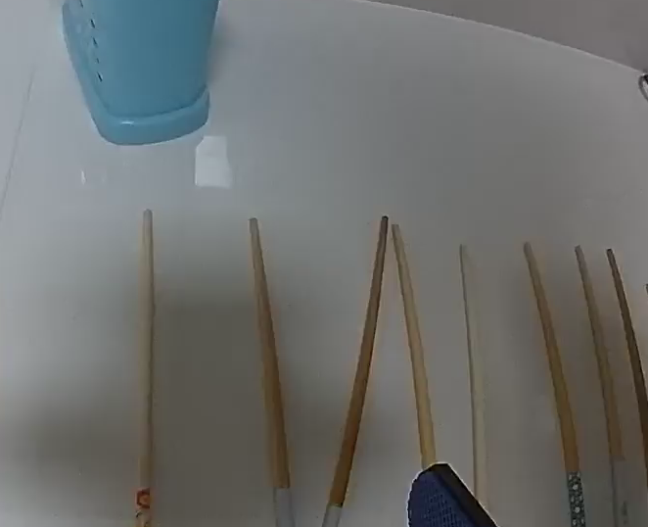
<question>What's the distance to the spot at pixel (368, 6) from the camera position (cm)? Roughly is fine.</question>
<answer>53 cm</answer>
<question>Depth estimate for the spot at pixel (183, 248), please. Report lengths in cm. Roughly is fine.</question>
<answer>35 cm</answer>
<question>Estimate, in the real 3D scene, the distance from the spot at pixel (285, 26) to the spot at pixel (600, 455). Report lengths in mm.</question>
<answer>403 mm</answer>
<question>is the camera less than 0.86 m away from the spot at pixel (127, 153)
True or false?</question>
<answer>True</answer>
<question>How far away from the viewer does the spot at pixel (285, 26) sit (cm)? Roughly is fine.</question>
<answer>48 cm</answer>
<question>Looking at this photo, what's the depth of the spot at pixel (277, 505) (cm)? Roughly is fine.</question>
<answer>29 cm</answer>
